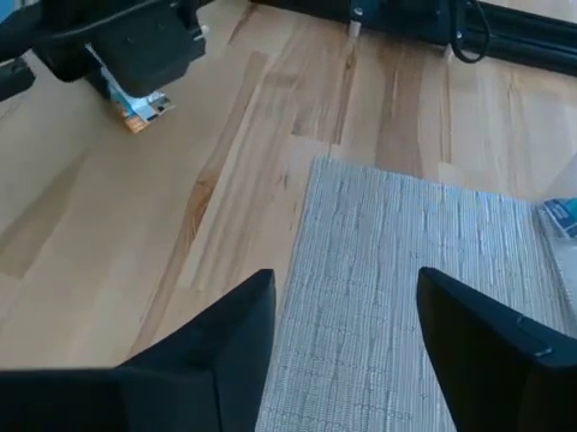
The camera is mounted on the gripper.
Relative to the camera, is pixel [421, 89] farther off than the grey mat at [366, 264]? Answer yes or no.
yes
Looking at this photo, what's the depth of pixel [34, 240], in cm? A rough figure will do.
Roughly 27 centimeters from the viewpoint.
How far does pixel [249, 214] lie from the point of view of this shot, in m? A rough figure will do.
It's about 0.30 meters away.
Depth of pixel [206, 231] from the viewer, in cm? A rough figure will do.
Depth: 29 centimeters.
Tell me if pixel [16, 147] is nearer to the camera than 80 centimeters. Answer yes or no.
yes
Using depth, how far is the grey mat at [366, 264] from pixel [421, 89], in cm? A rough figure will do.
My estimate is 21 centimeters.
